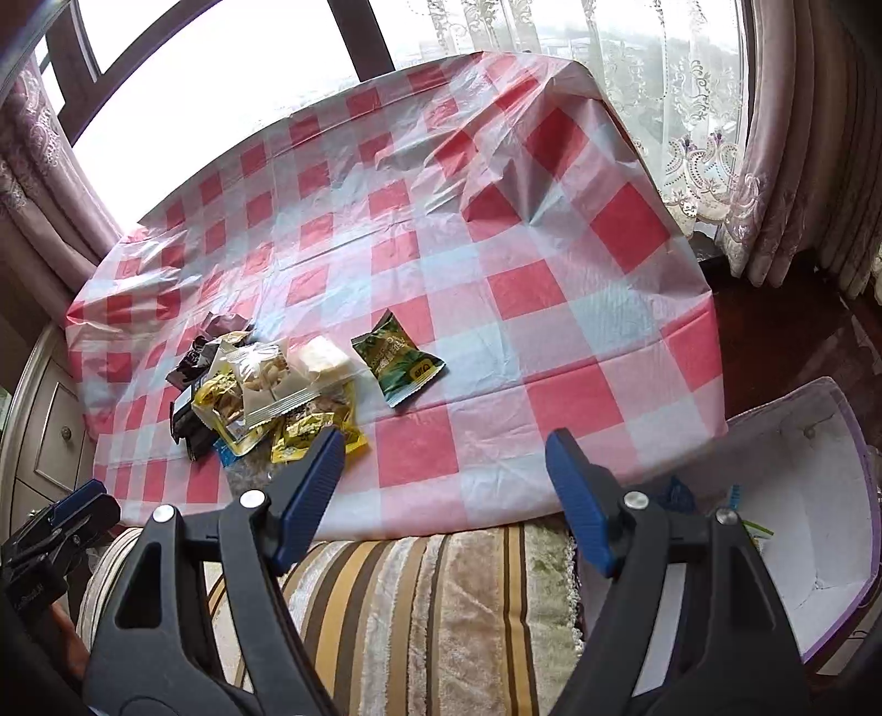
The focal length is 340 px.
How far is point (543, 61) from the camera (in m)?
0.26
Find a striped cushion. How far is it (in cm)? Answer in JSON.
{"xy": [461, 622], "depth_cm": 11.6}
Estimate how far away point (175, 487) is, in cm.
24.9
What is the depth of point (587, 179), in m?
0.25
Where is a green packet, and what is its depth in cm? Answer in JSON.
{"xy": [399, 366], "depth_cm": 25.0}
